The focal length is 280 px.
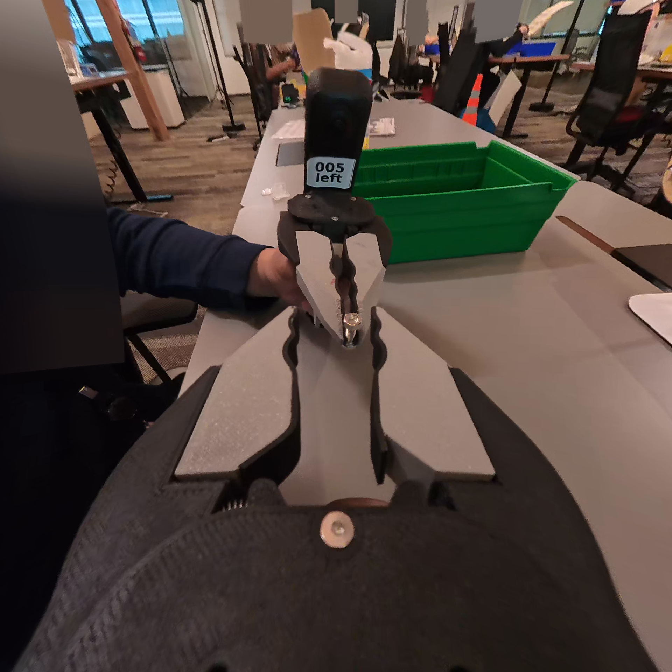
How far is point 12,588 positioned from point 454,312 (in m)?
0.459

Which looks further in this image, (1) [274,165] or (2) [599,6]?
(2) [599,6]

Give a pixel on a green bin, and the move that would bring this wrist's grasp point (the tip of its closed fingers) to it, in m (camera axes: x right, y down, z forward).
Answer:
(454,207), offset (0.151, -0.148, 0.204)

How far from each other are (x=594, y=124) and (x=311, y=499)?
123.84 inches

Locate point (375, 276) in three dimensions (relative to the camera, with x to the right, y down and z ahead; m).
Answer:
(0.027, -0.040, 0.191)

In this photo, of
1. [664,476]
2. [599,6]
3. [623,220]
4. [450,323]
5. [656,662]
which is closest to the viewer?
[656,662]

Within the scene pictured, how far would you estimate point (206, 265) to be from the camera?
333mm

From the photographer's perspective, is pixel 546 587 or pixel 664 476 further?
pixel 664 476

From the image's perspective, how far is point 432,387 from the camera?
85 mm

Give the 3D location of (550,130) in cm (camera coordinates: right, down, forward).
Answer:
(289.3, -277.5, 379.9)

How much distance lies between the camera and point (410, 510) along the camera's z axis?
0.052 metres

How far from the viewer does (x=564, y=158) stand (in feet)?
9.787

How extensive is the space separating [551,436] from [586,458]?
0.082 ft

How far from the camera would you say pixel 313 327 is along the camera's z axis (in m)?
0.335

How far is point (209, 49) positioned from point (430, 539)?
718.0cm

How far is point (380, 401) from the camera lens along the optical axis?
8.1cm

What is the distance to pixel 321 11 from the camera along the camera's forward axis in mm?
1234

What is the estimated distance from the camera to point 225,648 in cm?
3.8
